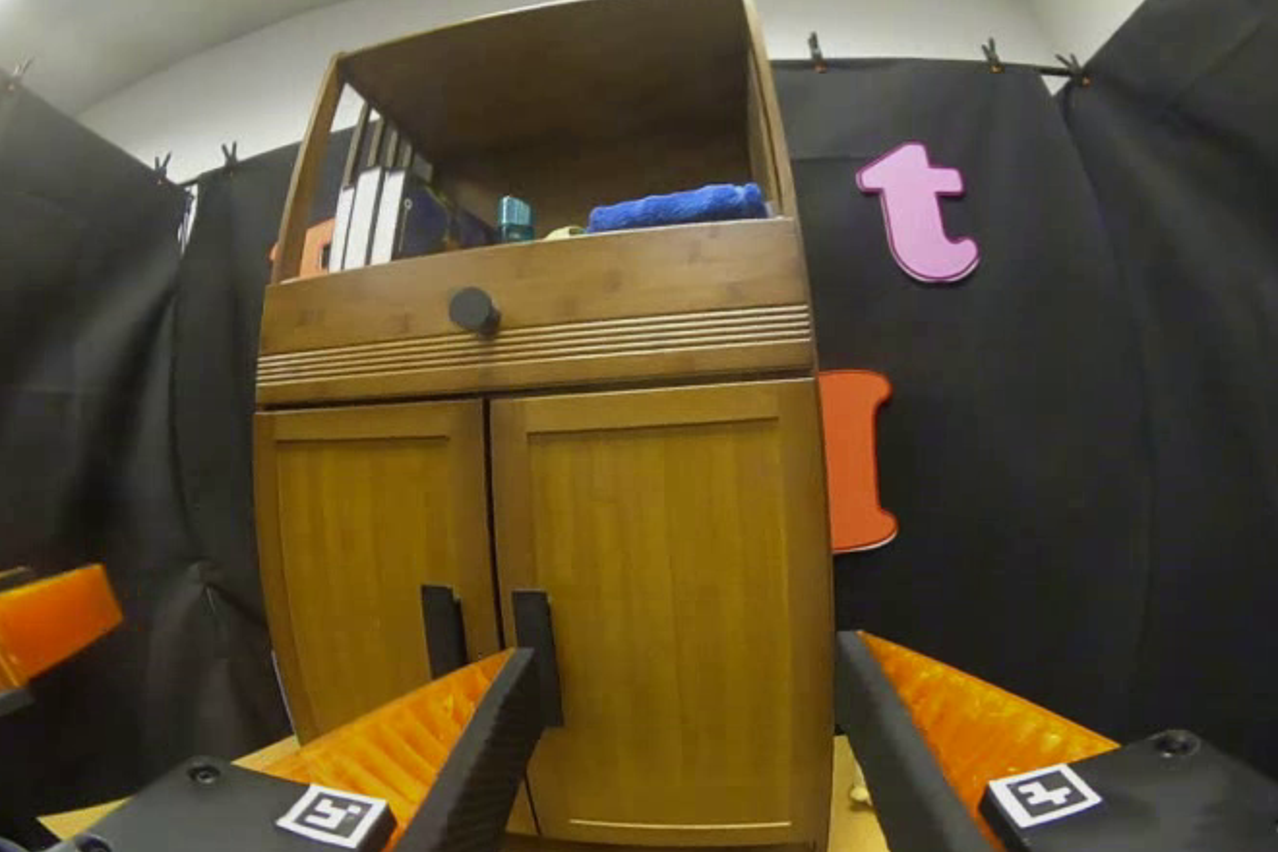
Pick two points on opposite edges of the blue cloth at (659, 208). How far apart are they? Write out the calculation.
Actual span ~ 17.6 cm
Edges: (590, 215), (761, 198)
Span in the image = sqrt((761 - 590)**2 + (215 - 198)**2) = 172 px
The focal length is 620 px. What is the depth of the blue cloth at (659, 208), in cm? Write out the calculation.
Depth = focal length * actual span / span in the image = 620 * 17.6 / 172 = 63.4 cm
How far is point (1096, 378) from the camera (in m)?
0.87
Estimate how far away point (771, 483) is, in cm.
49.4
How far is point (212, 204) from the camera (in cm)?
122.4
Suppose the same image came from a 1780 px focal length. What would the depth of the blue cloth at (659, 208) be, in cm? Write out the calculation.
Depth = focal length * actual span / span in the image = 1780 * 17.6 / 172 = 182.1 cm
